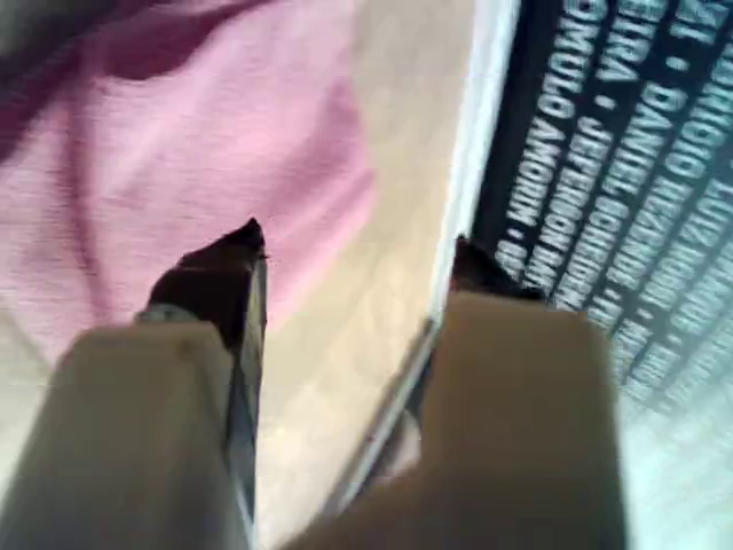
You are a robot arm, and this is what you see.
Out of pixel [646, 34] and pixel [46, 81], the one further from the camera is pixel [646, 34].
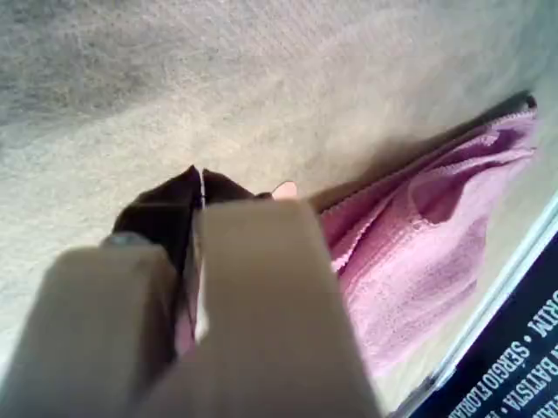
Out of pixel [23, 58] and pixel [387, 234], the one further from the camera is pixel [387, 234].
